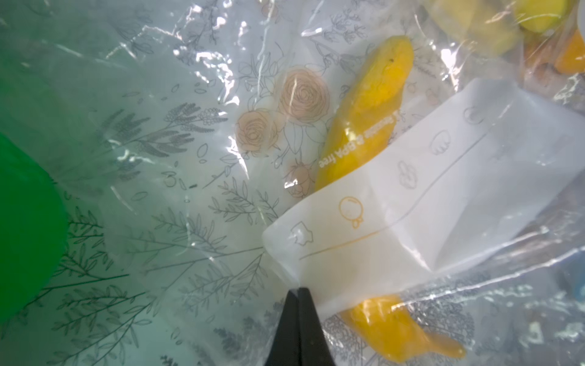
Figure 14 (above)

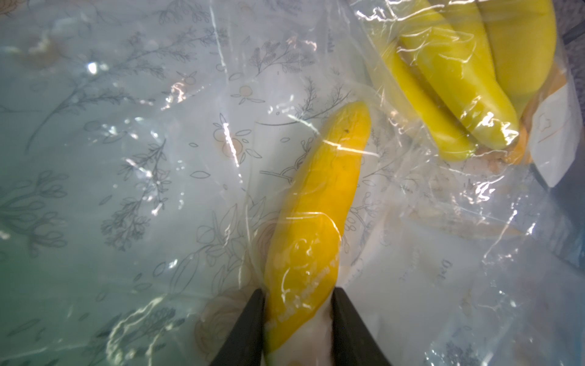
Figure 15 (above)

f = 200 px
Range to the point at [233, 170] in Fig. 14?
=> About 123 mm from the camera.
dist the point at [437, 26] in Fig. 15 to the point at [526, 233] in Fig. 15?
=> roughly 199 mm
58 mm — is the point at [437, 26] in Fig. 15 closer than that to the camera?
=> no
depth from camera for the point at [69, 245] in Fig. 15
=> Estimated at 89 mm.
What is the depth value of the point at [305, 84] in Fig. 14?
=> Roughly 143 mm.
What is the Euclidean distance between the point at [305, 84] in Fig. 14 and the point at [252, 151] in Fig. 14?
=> The distance is about 58 mm.
